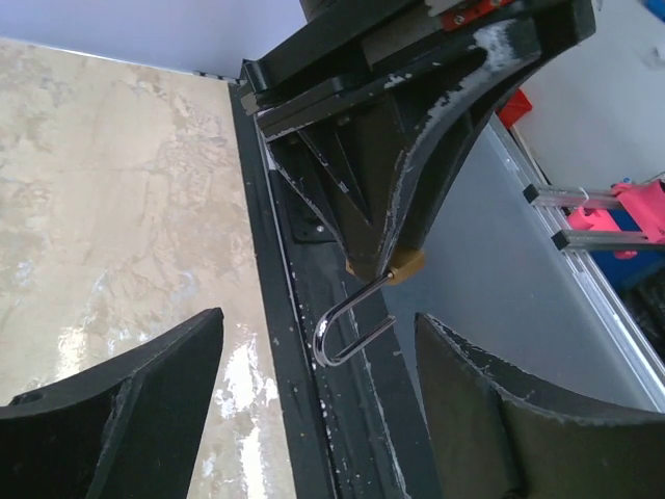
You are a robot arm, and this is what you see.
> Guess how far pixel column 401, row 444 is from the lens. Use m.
About 0.409 meters.
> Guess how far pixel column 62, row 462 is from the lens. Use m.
About 0.061 meters.
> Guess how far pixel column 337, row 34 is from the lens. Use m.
About 0.113 meters.
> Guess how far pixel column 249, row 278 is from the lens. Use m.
About 0.467 meters.
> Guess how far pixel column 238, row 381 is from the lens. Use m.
About 0.395 meters.
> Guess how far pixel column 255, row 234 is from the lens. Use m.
About 0.505 meters.
